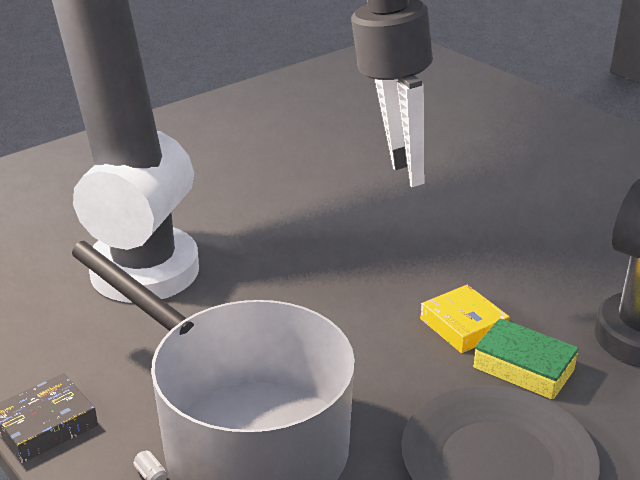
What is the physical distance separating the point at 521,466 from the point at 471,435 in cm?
6.3

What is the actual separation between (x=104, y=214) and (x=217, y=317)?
234 mm

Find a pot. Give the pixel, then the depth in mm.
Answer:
(245, 386), 1089 mm

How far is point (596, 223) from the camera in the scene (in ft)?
4.556

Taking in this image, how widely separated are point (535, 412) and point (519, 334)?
0.110 meters

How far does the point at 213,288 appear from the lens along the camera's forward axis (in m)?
1.253

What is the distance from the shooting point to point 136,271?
4.016ft

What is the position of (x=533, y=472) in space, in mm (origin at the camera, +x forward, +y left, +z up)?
(981, -217, -236)

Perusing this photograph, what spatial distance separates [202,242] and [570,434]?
0.577 m

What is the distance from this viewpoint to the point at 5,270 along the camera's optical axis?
128.6 cm

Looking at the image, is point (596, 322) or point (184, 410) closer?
point (184, 410)

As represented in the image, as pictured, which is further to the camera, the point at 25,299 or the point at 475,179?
the point at 475,179

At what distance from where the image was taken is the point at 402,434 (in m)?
1.031

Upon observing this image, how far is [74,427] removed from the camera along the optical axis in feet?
3.345

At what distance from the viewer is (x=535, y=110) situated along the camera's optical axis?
170.4cm

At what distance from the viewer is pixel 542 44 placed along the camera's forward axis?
4066 millimetres

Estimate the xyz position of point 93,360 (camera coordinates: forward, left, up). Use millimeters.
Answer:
(1132, 266, -141)

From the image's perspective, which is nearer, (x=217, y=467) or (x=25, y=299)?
(x=217, y=467)
